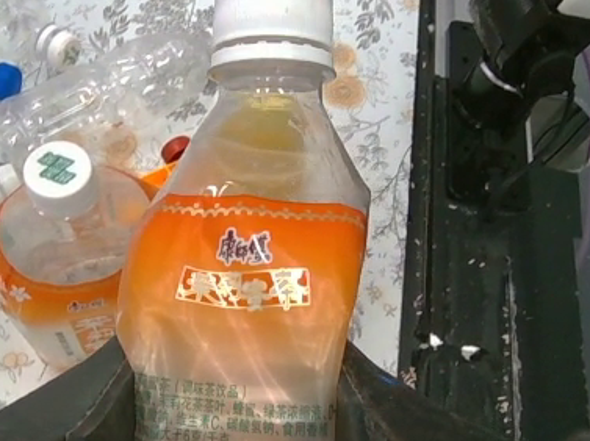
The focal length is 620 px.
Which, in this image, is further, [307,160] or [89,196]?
[89,196]

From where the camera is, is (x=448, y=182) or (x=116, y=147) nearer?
(x=116, y=147)

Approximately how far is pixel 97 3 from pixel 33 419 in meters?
0.558

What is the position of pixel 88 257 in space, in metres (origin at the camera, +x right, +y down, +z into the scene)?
(-0.097, 0.017, 0.281)

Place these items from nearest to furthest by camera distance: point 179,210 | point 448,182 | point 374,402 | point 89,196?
point 374,402 < point 179,210 < point 89,196 < point 448,182

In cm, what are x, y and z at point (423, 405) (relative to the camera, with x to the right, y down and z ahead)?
(1.9, 2.7, 9.0)

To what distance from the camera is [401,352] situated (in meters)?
0.459

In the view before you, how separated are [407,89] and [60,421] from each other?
53.2 centimetres

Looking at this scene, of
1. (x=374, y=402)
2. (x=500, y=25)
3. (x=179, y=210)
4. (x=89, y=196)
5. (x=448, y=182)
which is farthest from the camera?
(x=448, y=182)

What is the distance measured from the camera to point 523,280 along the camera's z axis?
49.8cm

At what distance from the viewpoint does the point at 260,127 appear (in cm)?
13.1

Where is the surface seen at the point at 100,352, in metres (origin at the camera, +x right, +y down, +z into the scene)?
(-0.036, 0.024, 0.110)

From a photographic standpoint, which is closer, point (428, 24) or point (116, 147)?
point (116, 147)

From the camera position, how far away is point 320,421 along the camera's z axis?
9.9 centimetres

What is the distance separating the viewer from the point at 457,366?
459 mm

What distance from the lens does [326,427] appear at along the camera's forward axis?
0.325ft

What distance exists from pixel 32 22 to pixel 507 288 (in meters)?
0.462

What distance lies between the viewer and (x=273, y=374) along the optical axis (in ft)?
0.327

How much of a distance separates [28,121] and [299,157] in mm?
368

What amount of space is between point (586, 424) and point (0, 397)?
1.349 feet

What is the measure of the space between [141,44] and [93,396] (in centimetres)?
43.9

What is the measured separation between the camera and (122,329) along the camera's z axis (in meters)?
0.110

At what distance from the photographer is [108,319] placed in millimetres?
313
